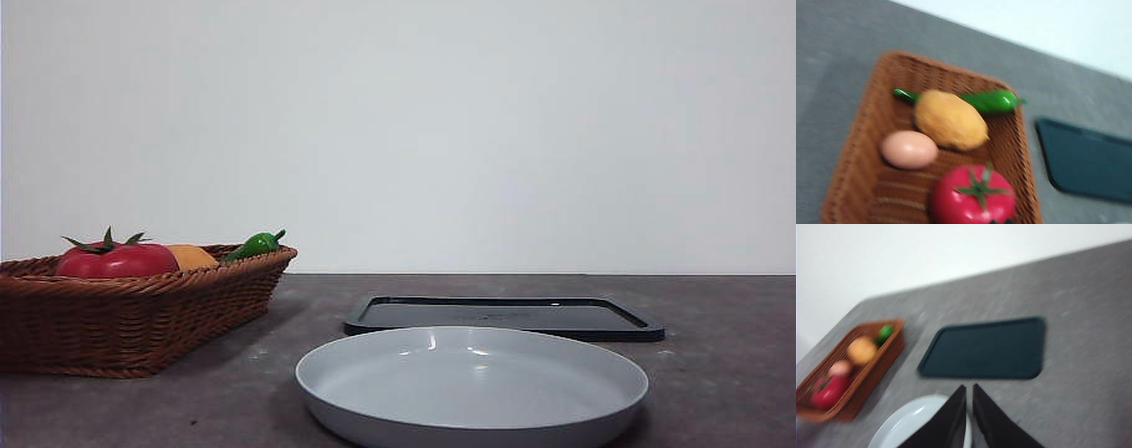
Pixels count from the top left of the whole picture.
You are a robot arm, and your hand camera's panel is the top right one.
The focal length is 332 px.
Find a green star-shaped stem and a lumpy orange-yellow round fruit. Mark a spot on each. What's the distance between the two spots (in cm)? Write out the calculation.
Green star-shaped stem: at (977, 190), depth ≈ 31.0 cm
Lumpy orange-yellow round fruit: at (950, 119), depth ≈ 38.8 cm
Offset in the image plane ≈ 8.3 cm
Depth offset = 38.8 - 31.0 = 7.8 cm
Distance = sqrt(offset in the image plane^2 + depth offset^2) = sqrt(8.3^2 + 7.8^2) = 11.4 cm
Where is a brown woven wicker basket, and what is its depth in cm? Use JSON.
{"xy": [846, 219], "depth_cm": 27.0}
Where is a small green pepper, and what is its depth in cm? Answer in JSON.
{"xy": [990, 102], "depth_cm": 44.8}
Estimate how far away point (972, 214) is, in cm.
29.8
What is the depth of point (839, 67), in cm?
47.2
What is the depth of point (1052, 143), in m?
0.543
